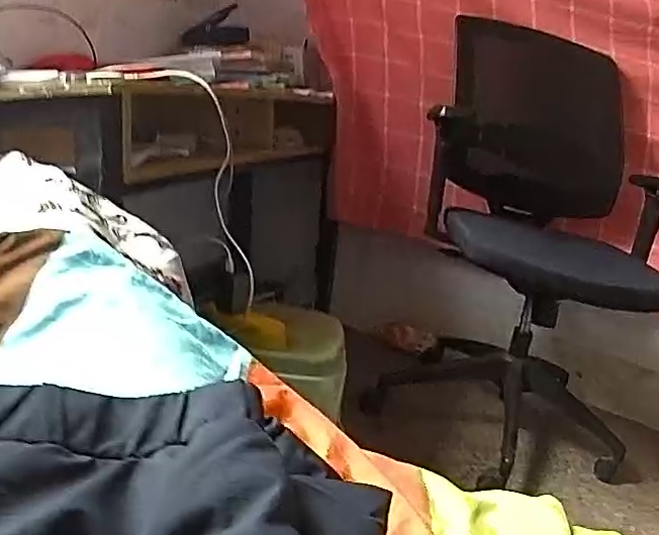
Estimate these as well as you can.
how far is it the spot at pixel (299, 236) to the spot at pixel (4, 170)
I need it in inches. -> It comes to 47.1 inches.
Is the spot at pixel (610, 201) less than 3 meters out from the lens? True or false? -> true
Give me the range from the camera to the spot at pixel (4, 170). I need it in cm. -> Maybe 76.2 centimeters.
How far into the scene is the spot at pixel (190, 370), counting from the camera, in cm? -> Its depth is about 43.8 centimeters.
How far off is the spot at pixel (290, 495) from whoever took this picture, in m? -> Roughly 0.234 meters from the viewpoint.
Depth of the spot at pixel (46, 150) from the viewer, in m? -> Close to 0.837 meters.
